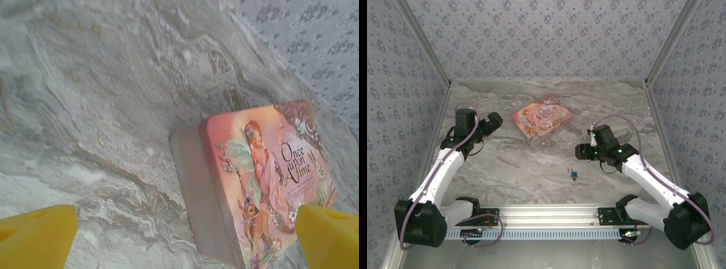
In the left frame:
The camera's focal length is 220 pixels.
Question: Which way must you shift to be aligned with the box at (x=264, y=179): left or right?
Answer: It's right for the box at (x=264, y=179).

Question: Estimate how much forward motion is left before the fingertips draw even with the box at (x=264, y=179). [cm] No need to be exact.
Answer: 15 cm ahead.

